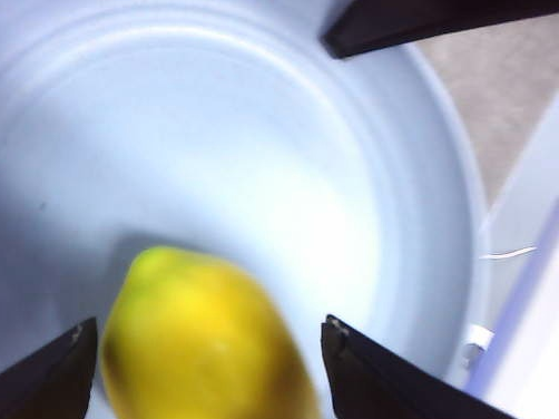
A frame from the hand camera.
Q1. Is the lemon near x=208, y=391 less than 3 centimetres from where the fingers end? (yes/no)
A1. Yes.

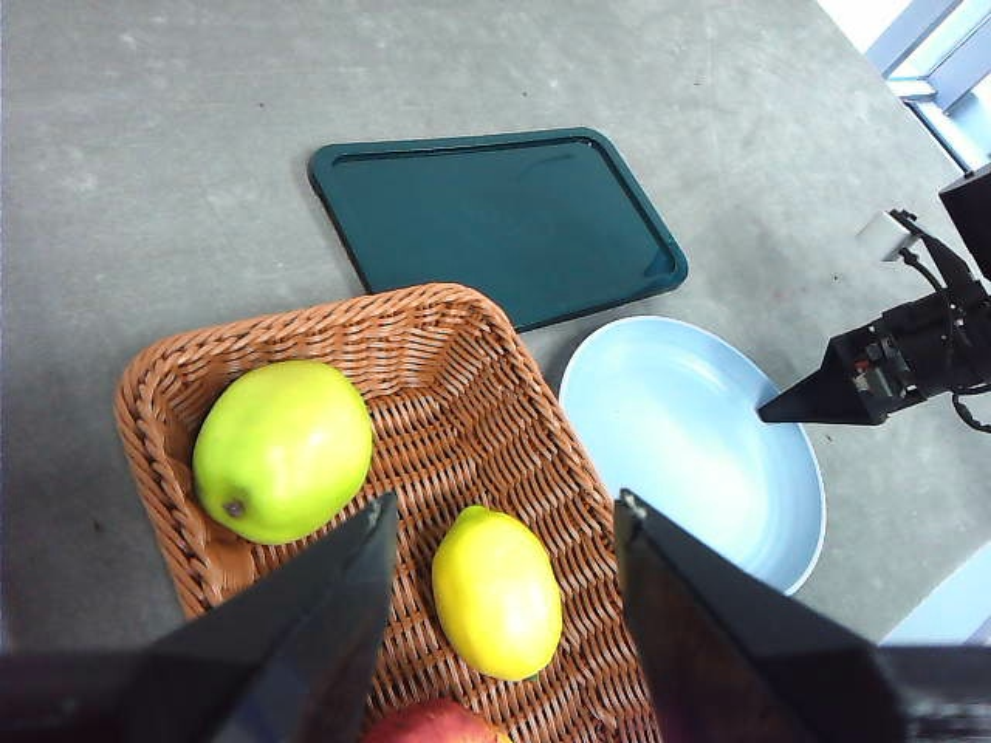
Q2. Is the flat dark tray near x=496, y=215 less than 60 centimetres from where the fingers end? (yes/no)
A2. Yes.

